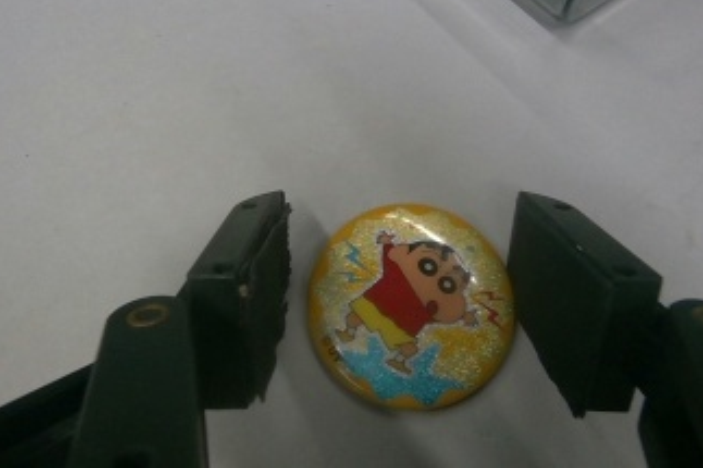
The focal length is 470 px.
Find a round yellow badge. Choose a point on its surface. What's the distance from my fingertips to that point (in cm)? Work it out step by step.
Where the fingertips would meet: pixel (389, 234), depth ~ 11.2 cm
Round yellow badge: pixel (412, 321), depth ~ 9.8 cm
Forward = object depth - fingertip depth = 9.8 - 11.2 = -1.4 cm
Right of the fingertips ~ 0.4 cm
Down from the fingertips ~ 1.7 cm
Distance = sqrt(forward**2 + right**2 + down**2) = sqrt((-1.4)**2 + 0.4**2 + 1.7**2) = 2.2 cm
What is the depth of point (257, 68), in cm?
13.3
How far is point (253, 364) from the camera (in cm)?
6.6
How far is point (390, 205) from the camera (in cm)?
11.1
